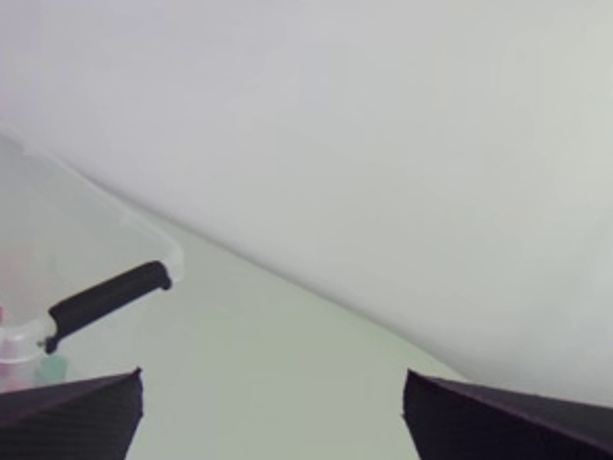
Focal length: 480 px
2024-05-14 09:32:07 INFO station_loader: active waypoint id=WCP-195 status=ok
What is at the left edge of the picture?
A clear plastic container

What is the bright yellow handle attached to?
The handle isn't yellow but black, and it is on a clear plastic container.

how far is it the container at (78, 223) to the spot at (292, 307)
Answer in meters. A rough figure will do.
around 0.39 metres

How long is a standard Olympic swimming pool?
50 metres

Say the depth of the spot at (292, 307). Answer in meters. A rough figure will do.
around 0.72 metres

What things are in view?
Clear plastic bin with a black handle, pale surfaces, two dark gripper jaws

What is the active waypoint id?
The active waypoint id is WCP-195.

